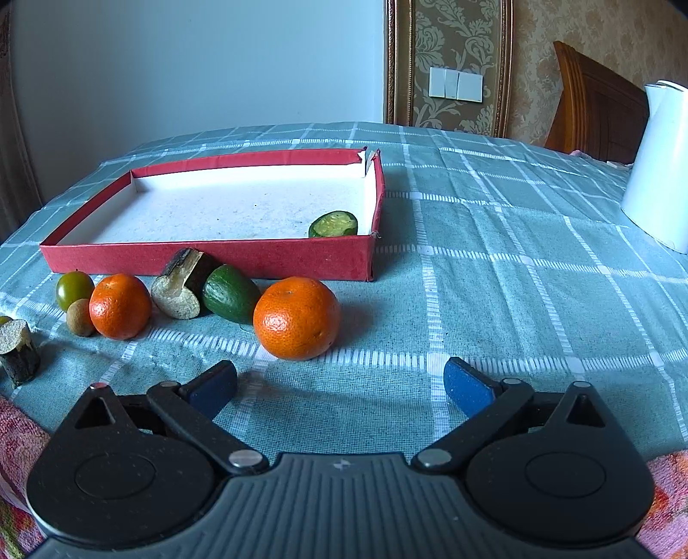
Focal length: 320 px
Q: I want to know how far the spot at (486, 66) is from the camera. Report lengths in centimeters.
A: 71.3 centimeters
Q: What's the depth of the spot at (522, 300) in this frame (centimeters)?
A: 19.4 centimeters
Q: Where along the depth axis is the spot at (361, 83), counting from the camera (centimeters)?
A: 77.8 centimeters
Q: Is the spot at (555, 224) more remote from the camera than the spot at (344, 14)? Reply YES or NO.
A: NO
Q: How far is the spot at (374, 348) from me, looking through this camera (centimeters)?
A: 16.6 centimeters
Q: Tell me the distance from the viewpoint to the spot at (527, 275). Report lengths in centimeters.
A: 21.4 centimeters
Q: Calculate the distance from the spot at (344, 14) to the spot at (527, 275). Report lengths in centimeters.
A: 85.2 centimeters
